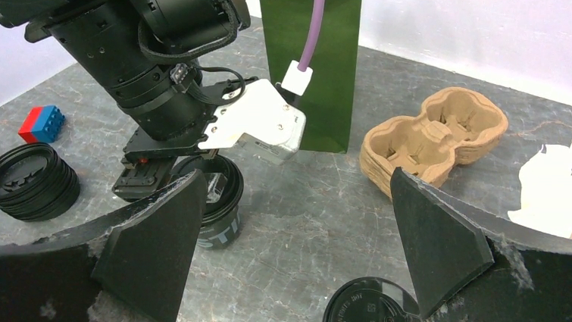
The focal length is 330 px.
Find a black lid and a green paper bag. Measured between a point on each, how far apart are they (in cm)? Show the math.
Black lid: at (29, 179), depth ≈ 43.0 cm
Green paper bag: at (330, 71), depth ≈ 40.5 cm
Gap in the image plane ≈ 41.9 cm
Depth gap = 43.0 - 40.5 = 2.5 cm
Straight-line distance = √(gap in the image plane² + depth gap²) = √(41.9² + 2.5²) = 42.0 cm
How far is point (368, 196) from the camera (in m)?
0.469
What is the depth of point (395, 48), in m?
0.706
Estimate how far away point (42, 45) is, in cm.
71.5
